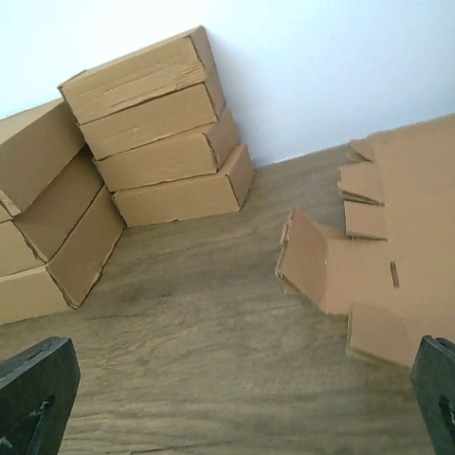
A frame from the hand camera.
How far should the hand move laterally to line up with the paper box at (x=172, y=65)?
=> Approximately 8.6 cm left.
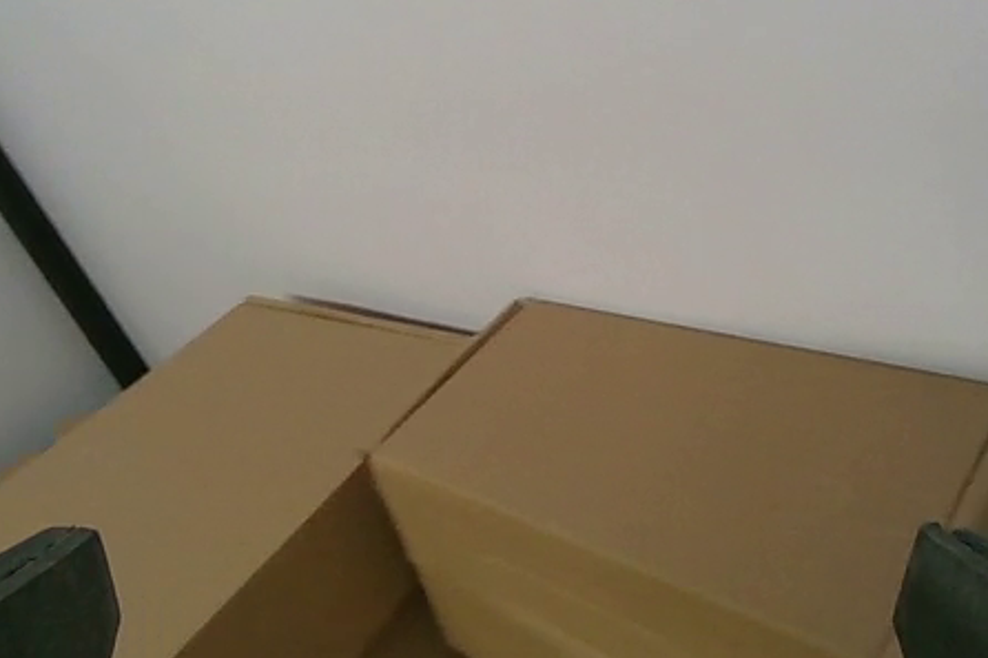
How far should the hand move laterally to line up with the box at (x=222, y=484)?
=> Approximately 11.1 cm left.
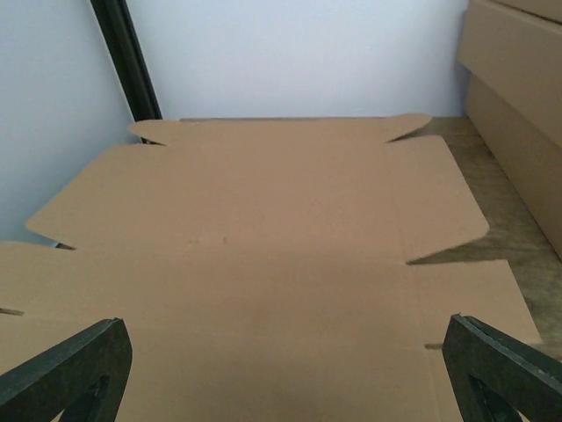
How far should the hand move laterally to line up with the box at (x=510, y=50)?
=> Approximately 18.5 cm right.
